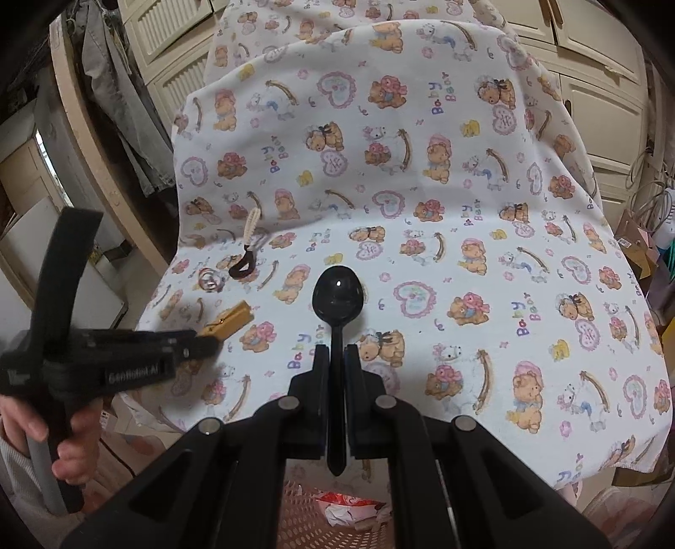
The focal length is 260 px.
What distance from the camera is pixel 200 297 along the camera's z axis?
0.264 metres

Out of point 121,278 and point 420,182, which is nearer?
point 420,182

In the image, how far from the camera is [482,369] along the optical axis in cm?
13.9

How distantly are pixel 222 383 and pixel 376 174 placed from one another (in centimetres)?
22.9

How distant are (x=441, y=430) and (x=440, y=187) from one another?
8.86 inches

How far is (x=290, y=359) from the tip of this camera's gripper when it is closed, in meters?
0.066

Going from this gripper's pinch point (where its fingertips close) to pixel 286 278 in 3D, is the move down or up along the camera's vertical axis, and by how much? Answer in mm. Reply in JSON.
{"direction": "up", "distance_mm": 43}

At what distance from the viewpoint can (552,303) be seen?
0.149 metres

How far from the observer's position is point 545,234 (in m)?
0.198

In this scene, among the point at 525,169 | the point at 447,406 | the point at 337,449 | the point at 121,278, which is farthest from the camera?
the point at 121,278

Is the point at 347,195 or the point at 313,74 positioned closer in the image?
the point at 313,74

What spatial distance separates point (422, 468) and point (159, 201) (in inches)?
38.53

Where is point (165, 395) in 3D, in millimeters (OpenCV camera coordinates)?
(-154, 100, 180)

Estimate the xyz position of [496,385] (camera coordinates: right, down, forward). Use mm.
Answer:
(99, 62, 128)

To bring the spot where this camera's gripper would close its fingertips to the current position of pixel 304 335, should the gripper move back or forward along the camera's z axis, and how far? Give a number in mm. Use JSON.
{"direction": "forward", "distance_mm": 66}

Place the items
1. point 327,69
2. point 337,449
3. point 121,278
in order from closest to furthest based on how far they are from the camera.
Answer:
point 337,449 < point 327,69 < point 121,278

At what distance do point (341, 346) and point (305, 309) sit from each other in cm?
8.5

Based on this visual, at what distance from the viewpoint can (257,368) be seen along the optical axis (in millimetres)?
183

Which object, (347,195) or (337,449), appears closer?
(337,449)

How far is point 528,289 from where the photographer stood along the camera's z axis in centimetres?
16.6

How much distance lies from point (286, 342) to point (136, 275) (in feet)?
5.790

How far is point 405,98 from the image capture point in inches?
6.67

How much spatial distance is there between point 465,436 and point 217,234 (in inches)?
13.86

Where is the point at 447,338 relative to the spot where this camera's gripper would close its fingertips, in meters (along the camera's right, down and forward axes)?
(0.075, 0.000, 0.032)

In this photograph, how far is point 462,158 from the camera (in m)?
0.198

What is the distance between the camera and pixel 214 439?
5.5 cm

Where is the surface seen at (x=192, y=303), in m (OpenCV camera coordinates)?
(-0.163, 0.021, 0.261)
